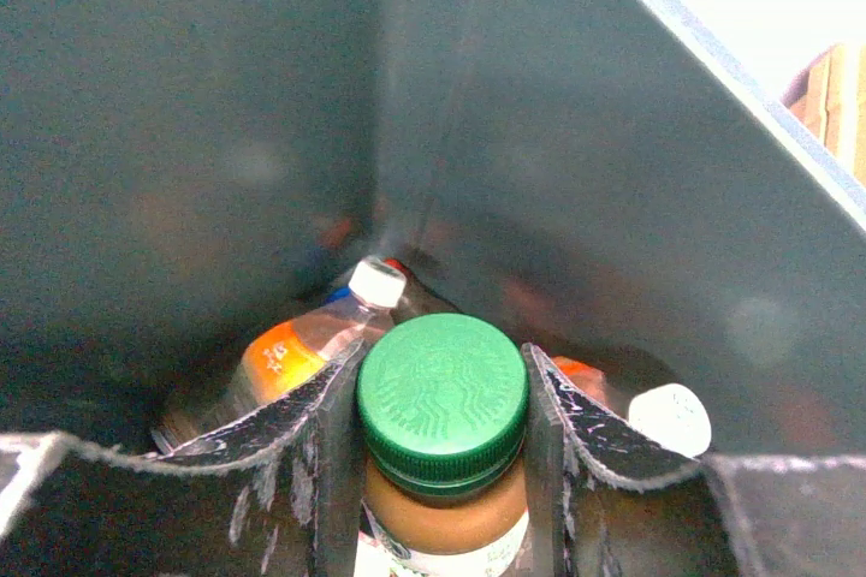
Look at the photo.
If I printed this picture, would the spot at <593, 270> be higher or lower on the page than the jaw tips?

higher

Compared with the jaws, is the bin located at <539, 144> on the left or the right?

right

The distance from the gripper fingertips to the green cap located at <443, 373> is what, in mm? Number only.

32

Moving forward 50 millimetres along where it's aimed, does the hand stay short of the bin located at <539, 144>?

yep

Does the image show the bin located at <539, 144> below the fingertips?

nope

